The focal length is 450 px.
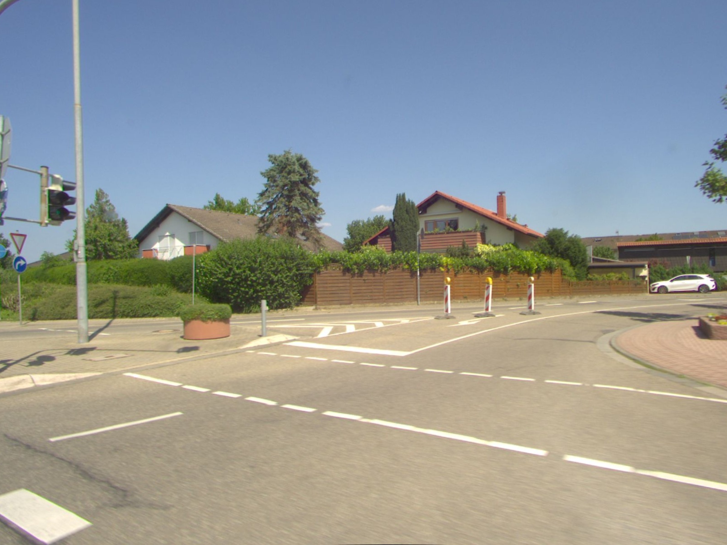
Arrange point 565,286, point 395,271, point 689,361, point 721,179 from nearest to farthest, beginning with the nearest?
point 689,361 → point 721,179 → point 395,271 → point 565,286

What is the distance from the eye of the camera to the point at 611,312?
1966 centimetres

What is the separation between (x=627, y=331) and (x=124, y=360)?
13280 millimetres

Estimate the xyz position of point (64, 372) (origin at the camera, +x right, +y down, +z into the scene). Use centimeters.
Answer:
(-489, 158, 758)

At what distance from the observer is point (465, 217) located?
32621 millimetres

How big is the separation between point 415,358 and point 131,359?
222 inches

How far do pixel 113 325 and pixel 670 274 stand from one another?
39.7 metres

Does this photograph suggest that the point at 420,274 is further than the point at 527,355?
Yes

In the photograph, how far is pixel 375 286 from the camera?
2287 centimetres

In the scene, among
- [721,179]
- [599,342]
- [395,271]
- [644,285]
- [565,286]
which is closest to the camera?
[599,342]

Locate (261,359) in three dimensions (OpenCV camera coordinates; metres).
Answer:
(-2.04, 1.69, 9.08)

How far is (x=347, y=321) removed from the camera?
1644 centimetres

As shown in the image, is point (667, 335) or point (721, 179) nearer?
point (667, 335)

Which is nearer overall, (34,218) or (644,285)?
(34,218)

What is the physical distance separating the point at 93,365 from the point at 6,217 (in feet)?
9.20

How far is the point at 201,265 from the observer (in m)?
23.8

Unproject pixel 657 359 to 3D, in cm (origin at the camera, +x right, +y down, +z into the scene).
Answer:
(574, 162, 836)

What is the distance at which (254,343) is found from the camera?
10.9 meters

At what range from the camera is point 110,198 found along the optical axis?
59.8 m

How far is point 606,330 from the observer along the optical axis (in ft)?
44.6

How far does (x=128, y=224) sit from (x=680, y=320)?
6156 centimetres

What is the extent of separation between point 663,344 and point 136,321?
57.4ft

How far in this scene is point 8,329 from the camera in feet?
52.2
